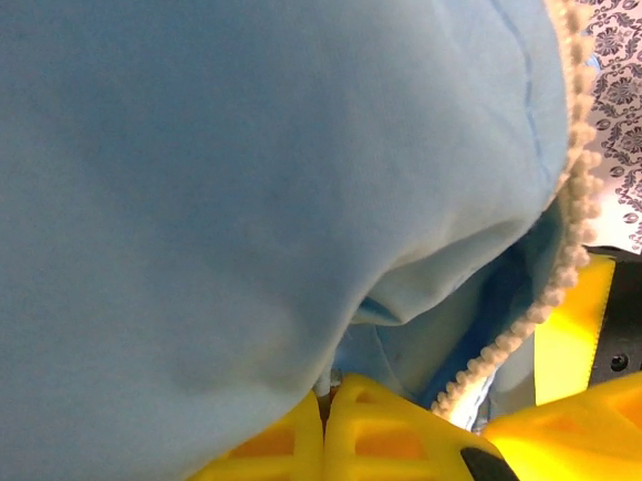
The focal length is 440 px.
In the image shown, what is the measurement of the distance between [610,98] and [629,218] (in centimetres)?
14.4

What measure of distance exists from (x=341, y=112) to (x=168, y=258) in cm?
3.2

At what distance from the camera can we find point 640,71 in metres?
0.483

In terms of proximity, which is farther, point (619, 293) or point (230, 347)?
point (619, 293)

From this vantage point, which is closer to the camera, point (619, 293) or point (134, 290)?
point (134, 290)

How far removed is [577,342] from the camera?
132 mm

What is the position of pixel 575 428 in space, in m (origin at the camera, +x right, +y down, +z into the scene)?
(0.044, 0.033, 0.075)

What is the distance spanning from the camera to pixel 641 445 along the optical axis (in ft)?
0.225

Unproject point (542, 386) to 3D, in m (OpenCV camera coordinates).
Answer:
(0.068, 0.045, 0.133)

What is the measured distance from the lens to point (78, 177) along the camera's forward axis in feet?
0.181

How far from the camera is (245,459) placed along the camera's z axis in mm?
62

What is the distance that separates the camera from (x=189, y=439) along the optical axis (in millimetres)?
61

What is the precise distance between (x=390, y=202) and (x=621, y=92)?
571mm

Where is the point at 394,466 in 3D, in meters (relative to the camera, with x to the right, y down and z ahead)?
(0.010, 0.032, 0.060)

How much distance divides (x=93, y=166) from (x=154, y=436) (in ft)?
0.121

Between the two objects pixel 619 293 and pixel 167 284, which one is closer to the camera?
pixel 167 284

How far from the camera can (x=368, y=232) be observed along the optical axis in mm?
68

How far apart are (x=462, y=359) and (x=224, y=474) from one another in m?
0.078

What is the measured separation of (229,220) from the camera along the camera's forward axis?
0.061 metres

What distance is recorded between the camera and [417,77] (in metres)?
0.065
